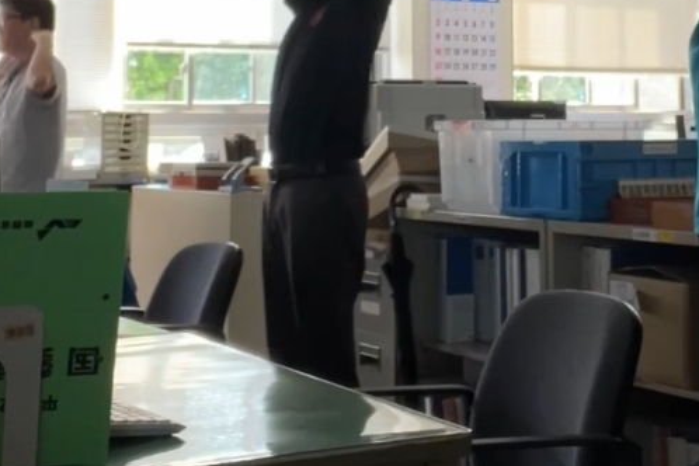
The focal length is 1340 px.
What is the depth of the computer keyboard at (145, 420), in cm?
148.8
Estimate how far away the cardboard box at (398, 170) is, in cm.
449.2
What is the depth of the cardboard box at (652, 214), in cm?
324.6
